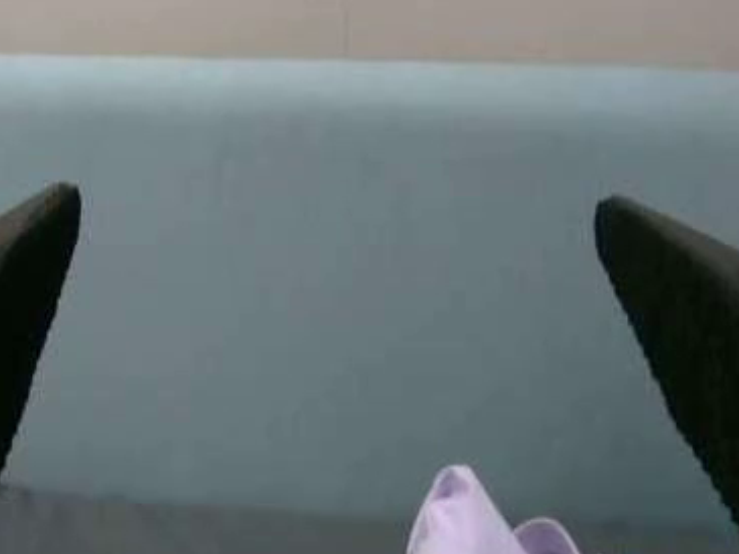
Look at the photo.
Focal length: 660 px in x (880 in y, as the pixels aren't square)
Q: The point at (320, 47) and the point at (331, 552): which one is nearer to the camera?
A: the point at (331, 552)
Q: does the point at (185, 106) sit further than 500 mm away from the lens
A: yes
Q: Depth to the point at (711, 83), please. (Unit: mm)
A: 747 mm
